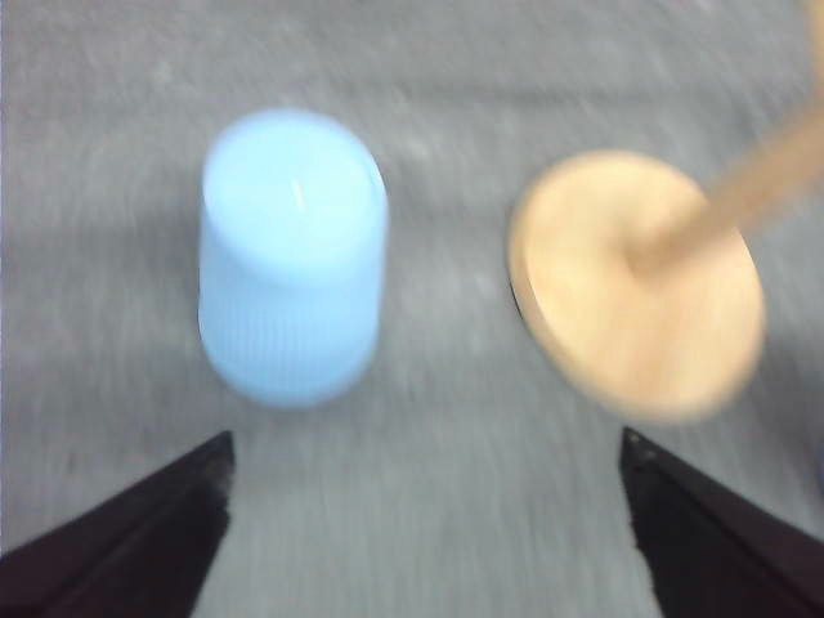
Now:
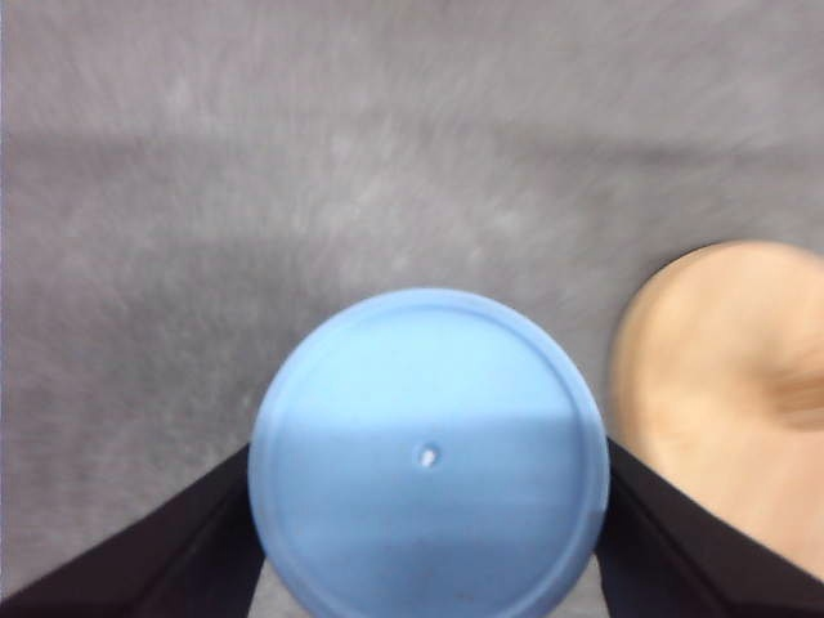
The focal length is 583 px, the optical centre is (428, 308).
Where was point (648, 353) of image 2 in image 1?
[529, 228]
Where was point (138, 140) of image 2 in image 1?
[133, 104]
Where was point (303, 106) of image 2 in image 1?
[255, 75]
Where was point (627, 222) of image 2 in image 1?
[511, 145]
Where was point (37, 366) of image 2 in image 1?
[73, 257]
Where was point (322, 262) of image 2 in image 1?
hidden
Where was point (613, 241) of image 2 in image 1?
[501, 158]
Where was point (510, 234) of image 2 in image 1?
[421, 157]
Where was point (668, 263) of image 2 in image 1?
[545, 172]
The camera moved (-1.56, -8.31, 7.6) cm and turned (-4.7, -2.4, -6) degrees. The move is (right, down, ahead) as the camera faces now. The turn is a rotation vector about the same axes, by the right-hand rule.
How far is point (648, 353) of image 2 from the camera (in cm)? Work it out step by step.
In image 1: (529, 228)
Lens distortion: small
Corrected for the turn = (529, 228) rotated by (4.7, 2.4, 6) degrees = (566, 190)
Parallax in y = 190 - 353 = -163 px
Pixels from centre = 190 - 308 = -118 px
Depth = (focal length · move down - pixels from centre · move ahead) / parallax = (583 · (-8.31) - (-118) · 7.6) / (-163) = (-4844.73 - (-896.8)) / (-163) = -3947.93 / (-163) = 24.2 cm
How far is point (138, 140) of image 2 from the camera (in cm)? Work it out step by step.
In image 1: (133, 104)
Lens distortion: small
Corrected for the turn = (133, 104) rotated by (4.7, 2.4, 6) degrees = (179, 24)
Parallax in y = 24 - 140 = -116 px
Pixels from centre = 24 - 308 = -284 px
Depth = (focal length · move down - pixels from centre · move ahead) / parallax = (583 · (-8.31) - (-284) · 7.6) / (-116) = (-4844.73 - (-2158.4)) / (-116) = -2686.33 / (-116) = 23.2 cm
